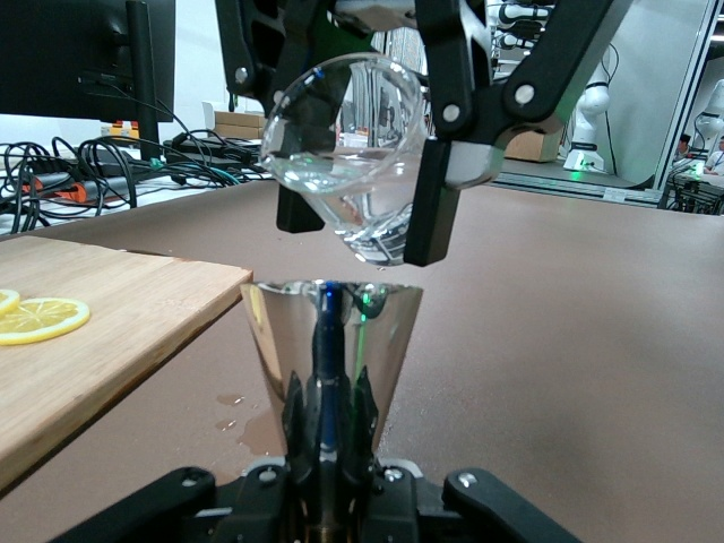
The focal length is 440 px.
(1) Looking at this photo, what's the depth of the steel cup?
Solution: 9.4 cm
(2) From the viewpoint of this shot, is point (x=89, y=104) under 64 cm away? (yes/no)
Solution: no
